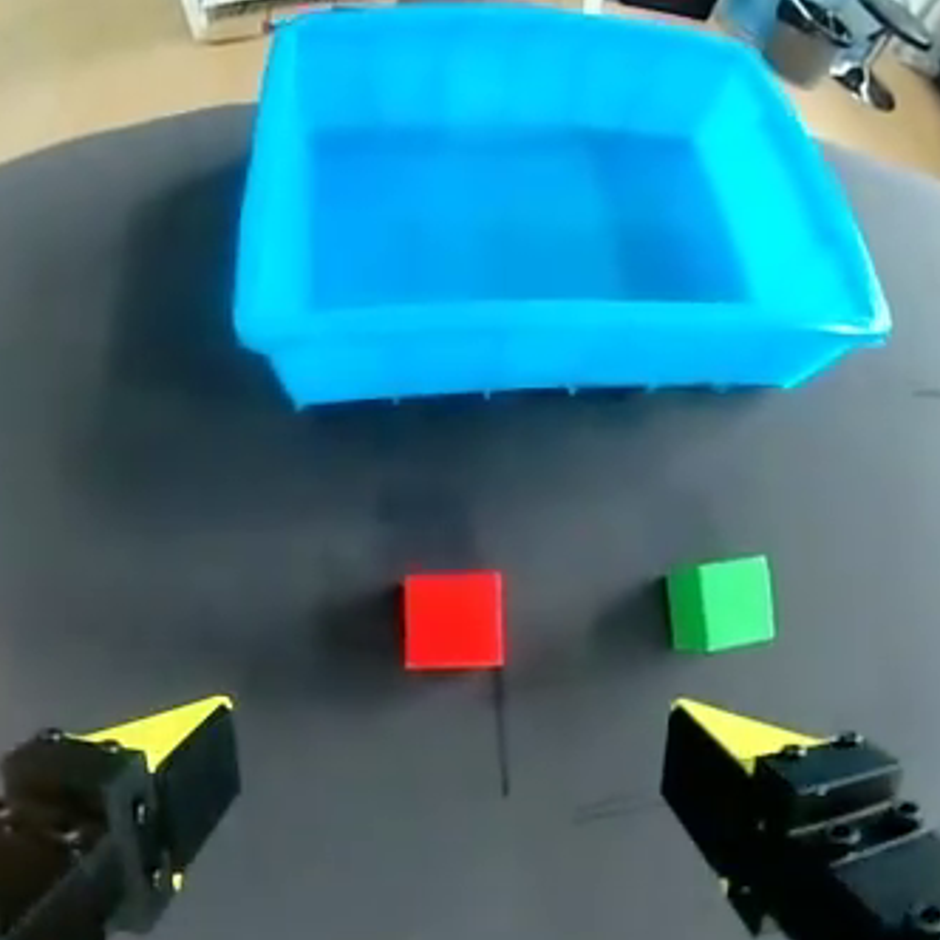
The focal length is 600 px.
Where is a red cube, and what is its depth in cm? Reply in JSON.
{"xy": [451, 621], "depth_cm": 18.3}
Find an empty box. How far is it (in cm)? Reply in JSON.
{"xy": [550, 210], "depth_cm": 24.8}
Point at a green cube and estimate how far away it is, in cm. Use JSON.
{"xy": [720, 607], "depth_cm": 18.5}
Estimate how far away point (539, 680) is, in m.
0.206
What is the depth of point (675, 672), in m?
0.208
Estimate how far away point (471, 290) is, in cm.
23.3
